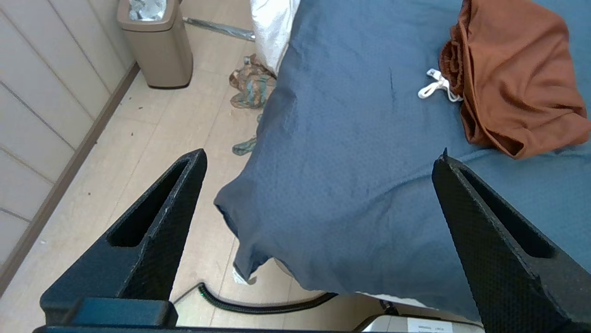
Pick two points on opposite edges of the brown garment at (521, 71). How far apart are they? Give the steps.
Physical size ≈ 19.6 cm
Endpoints: (449, 90), (572, 59)
Size in pixels = √((572 − 449)² + (90 − 59)²) = 127 px
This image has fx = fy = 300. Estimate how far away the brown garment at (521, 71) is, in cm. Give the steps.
Depth = focal length × physical size ÷ size in pixels = 300 × 19.6 ÷ 127 = 46.3 cm
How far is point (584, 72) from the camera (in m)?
0.56
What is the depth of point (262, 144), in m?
0.43
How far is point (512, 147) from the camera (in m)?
0.43
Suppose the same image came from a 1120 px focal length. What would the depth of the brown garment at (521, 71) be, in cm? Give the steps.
Depth = focal length × physical size ÷ size in pixels = 1120 × 19.6 ÷ 127 = 172.9 cm
